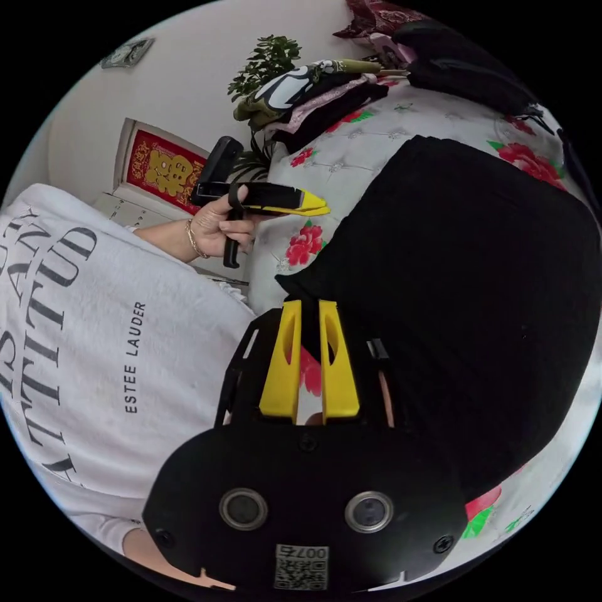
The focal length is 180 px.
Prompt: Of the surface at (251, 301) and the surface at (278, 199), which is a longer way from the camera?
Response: the surface at (251, 301)

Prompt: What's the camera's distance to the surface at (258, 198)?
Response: ~20.0 centimeters

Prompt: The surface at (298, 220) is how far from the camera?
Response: ~29.6 centimeters

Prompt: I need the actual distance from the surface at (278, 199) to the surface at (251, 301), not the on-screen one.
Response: ~19.4 centimeters

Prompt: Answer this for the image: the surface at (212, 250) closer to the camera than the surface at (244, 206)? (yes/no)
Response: no

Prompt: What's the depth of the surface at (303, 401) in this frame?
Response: ~20.6 centimeters

